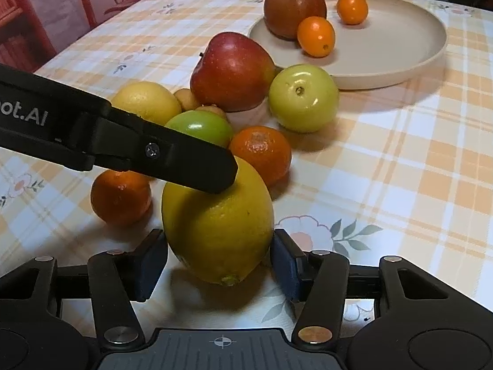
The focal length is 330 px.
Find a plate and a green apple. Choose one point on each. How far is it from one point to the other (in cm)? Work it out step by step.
Plate: at (401, 39), depth ≈ 27.8 cm
Green apple: at (303, 94), depth ≈ 20.0 cm
Offset in the image plane ≈ 15.3 cm
Depth offset = 27.8 - 20.0 = 7.8 cm
Total distance = √(offset in the image plane² + depth offset²) = √(15.3² + 7.8²) = 17.2 cm
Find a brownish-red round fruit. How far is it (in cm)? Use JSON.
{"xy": [289, 2], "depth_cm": 28.8}
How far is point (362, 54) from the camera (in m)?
0.276
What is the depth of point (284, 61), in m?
0.298
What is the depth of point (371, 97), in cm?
23.6
